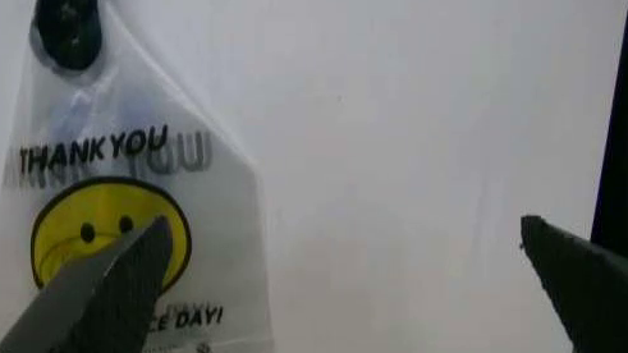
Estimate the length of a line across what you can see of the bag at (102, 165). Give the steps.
Real size ≈ 23.9 cm
Edge pixels: (5, 172), (242, 156)
Size in pixels = √((242 - 5)² + (172 - 156)²) = 238 px
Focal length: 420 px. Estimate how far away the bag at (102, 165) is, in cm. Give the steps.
Distance from the camera = focal length × real size / size in pixels = 420 × 23.9 / 238 = 42.2 cm
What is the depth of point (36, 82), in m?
0.39
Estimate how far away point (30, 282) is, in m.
0.42
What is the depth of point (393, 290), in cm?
44.7
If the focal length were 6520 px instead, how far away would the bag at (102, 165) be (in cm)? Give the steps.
Distance from the camera = focal length × real size / size in pixels = 6520 × 23.9 / 238 = 654.7 cm
